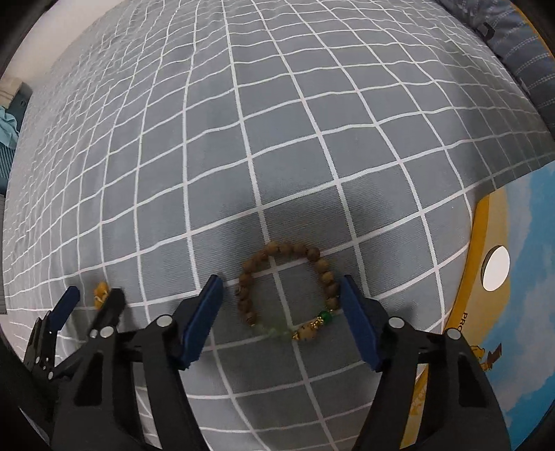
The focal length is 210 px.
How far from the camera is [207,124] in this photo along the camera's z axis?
0.479 feet

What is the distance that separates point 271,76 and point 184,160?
4.01 inches

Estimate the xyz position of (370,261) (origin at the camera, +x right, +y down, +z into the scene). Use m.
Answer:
(0.050, 0.020, 0.113)

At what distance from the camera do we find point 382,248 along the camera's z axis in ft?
0.372

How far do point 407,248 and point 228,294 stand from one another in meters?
0.109

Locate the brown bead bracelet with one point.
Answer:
(288, 288)

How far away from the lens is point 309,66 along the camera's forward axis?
15.1 centimetres

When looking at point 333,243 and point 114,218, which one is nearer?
point 333,243

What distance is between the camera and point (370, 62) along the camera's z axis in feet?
0.490

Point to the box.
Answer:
[503,312]

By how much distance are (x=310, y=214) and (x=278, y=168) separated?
0.036 metres

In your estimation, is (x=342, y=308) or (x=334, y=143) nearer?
(x=342, y=308)

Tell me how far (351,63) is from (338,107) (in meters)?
0.070

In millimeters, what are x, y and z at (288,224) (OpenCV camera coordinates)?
(3, -1, 123)

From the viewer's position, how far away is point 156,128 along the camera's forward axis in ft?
0.502

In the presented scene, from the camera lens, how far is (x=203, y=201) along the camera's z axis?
0.132 metres

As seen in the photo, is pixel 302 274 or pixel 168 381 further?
pixel 302 274

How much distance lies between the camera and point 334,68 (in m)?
0.149

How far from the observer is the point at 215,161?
0.138m
